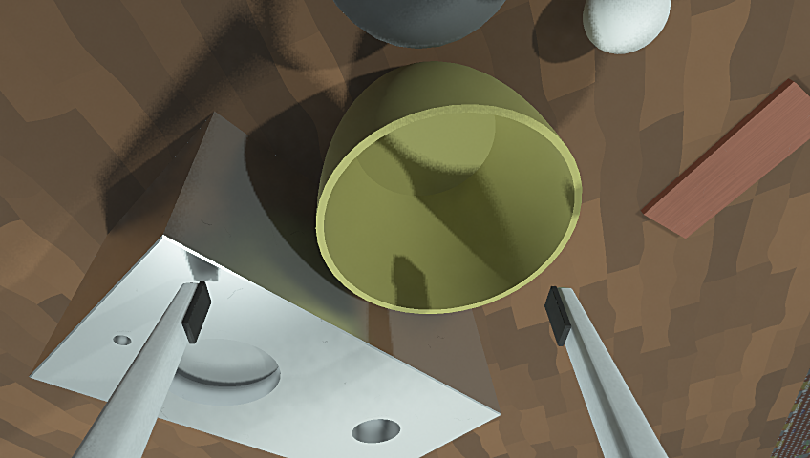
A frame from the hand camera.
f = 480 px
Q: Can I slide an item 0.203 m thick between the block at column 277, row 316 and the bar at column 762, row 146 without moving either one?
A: no
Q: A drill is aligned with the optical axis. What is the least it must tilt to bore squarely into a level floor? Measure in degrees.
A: about 41 degrees
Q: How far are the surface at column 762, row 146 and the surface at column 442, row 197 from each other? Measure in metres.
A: about 0.146 m
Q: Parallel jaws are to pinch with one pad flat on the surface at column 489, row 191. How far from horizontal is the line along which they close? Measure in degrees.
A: about 18 degrees
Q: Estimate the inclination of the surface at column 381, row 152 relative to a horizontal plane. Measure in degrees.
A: about 0 degrees
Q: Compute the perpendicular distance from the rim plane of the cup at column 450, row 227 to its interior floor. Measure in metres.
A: about 0.056 m
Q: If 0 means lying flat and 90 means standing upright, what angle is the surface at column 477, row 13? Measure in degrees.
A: about 42 degrees
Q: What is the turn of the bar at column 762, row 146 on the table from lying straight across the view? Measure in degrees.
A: about 57 degrees
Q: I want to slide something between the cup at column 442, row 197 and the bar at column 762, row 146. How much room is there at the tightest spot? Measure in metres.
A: about 0.085 m
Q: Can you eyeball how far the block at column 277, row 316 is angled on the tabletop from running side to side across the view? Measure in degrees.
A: about 47 degrees
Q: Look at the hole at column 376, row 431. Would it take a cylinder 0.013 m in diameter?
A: yes
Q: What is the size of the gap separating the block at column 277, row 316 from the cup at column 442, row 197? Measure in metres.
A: about 0.007 m
